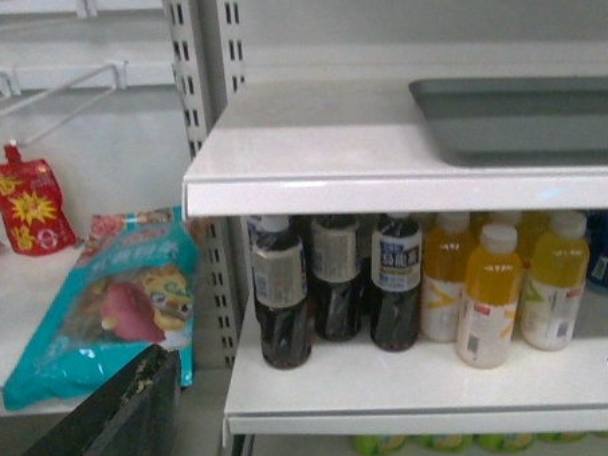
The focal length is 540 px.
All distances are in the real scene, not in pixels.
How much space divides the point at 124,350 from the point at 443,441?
514 millimetres

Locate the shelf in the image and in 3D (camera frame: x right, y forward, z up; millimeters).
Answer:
(334, 157), at (29, 514, 67)

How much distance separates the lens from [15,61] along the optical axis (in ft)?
2.50

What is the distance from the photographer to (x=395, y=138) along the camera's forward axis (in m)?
0.55

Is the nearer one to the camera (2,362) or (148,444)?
(148,444)

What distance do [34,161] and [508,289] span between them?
67.4cm

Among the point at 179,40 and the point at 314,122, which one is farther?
the point at 179,40

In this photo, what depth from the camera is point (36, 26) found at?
74.0 cm

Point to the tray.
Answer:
(588,116)

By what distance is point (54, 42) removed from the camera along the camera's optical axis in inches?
29.57

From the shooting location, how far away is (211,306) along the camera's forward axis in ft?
3.24

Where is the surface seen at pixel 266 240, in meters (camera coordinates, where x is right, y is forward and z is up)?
(-0.042, 0.618, -0.014)

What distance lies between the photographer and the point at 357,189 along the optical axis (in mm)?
471

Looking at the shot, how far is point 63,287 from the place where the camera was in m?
0.74

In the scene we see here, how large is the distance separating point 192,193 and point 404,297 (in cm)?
30.5

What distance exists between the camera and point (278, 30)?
2.449ft

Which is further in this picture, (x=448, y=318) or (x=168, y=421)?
(x=448, y=318)

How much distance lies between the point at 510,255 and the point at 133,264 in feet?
1.56

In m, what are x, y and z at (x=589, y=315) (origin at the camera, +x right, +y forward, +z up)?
(0.404, 0.736, -0.125)
